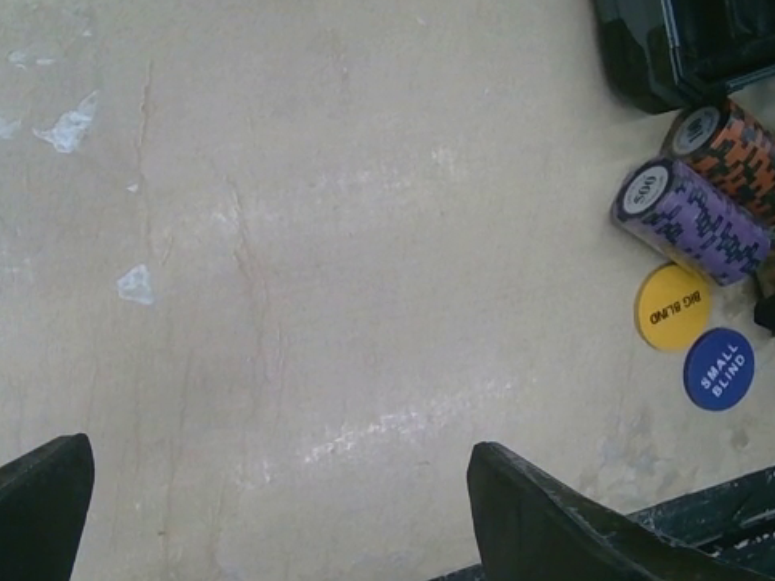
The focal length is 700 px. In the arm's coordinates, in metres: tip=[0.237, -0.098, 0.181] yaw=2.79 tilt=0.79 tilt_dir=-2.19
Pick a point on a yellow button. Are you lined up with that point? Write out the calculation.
Yellow button: pixel (671, 300)
Where the gripper would land, going straight down: (195, 357)
Error right in the image ≈ 0.258 m
Error up in the image ≈ 0.026 m
Image right, in the arm's axes = (cos(yaw), sin(yaw)) = (cos(2.79), sin(2.79)) = (-0.939, 0.344)
Image up, in the arm's axes = (-sin(yaw), cos(yaw)) = (-0.344, -0.939)
Move = error right × image right + error up × image up = 0.258 × (-0.939, 0.344) + 0.026 × (-0.344, -0.939) = (-0.251, 0.064) m
Goal = tip + move = (0.237, -0.098) + (-0.251, 0.064) = (-0.014, -0.034) m
Length of the move = √((-0.251)² + 0.064²) = 0.259 m
Lined up (within 0.02 m)? 0.259 ≥ 0.02, so no
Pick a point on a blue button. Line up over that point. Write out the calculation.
Blue button: pixel (718, 369)
Where the gripper would land, going straight down: (195, 357)
Error right in the image ≈ 0.295 m
Error up in the image ≈ -0.013 m
Image right, in the arm's axes = (cos(yaw), sin(yaw)) = (cos(2.79), sin(2.79)) = (-0.939, 0.344)
Image up, in the arm's axes = (-sin(yaw), cos(yaw)) = (-0.344, -0.939)
Move = error right × image right + error up × image up = 0.295 × (-0.939, 0.344) + (-0.013) × (-0.344, -0.939) = (-0.273, 0.114) m
Goal = tip + move = (0.237, -0.098) + (-0.273, 0.114) = (-0.036, 0.016) m
Length of the move = √((-0.273)² + 0.114²) = 0.296 m
Lined up already (within 0.02 m)? 0.296 ≥ 0.02, so no
